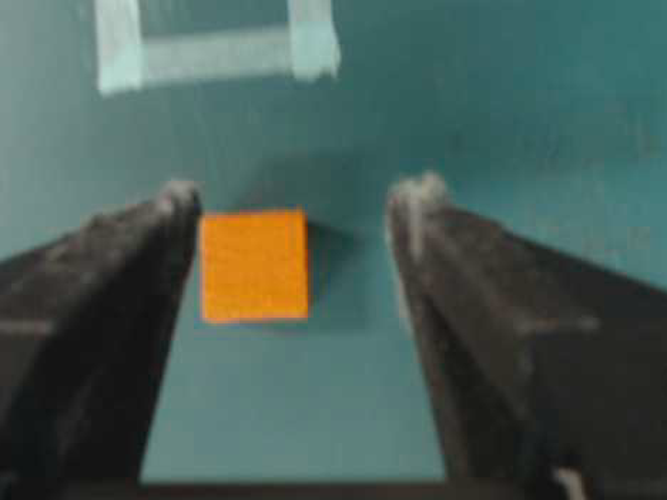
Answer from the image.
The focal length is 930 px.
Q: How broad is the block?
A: 0.025 meters.
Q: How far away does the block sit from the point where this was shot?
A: 0.215 meters.
